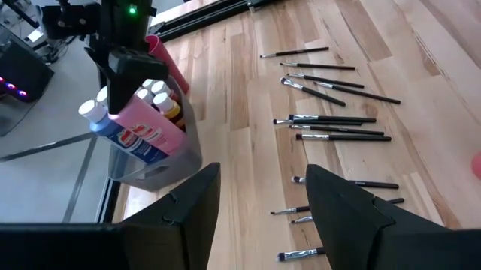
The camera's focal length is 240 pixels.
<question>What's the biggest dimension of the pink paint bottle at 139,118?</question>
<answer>about 10.3 cm</answer>
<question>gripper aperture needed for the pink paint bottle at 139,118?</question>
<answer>about 4.4 cm</answer>
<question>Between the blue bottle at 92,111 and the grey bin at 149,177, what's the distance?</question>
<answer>about 12.9 cm</answer>
